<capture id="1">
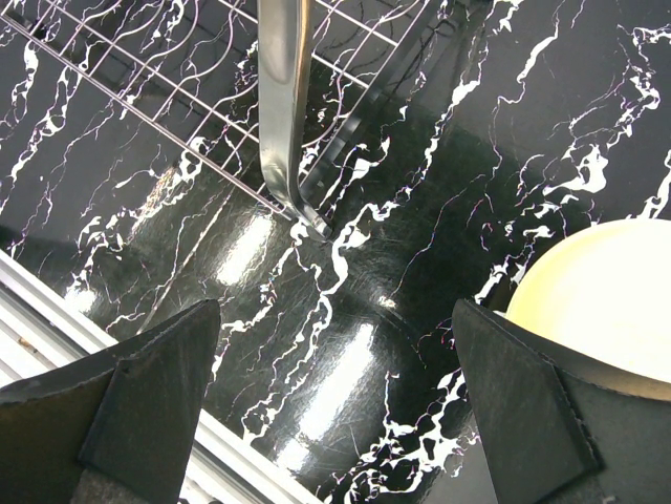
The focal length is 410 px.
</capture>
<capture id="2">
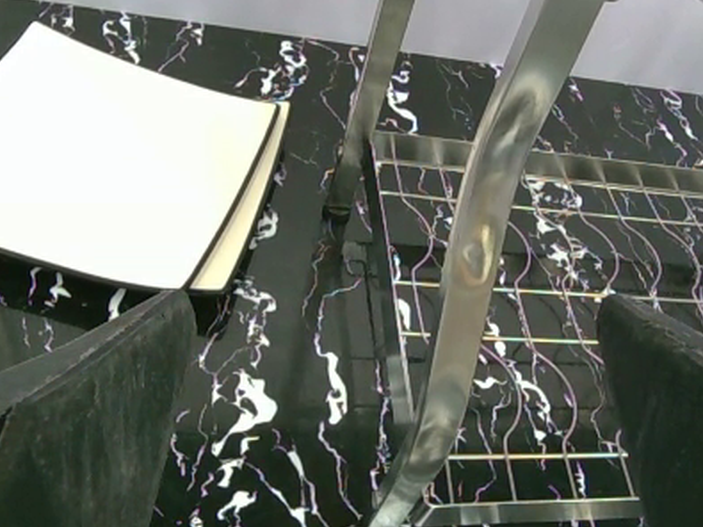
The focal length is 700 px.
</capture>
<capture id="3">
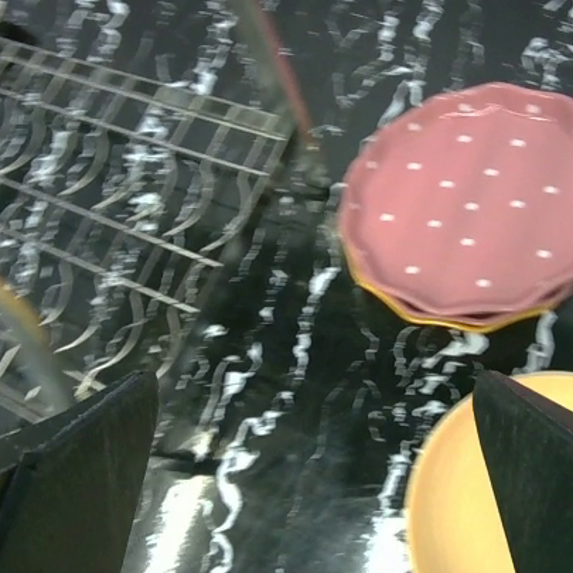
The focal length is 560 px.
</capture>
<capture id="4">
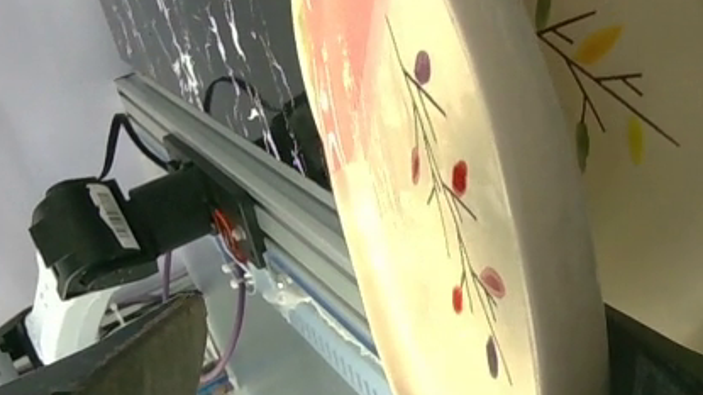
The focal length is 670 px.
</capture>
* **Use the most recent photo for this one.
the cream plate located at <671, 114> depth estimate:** 15.2 cm.
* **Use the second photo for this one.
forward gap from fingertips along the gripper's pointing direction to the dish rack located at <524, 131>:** 10.2 cm.
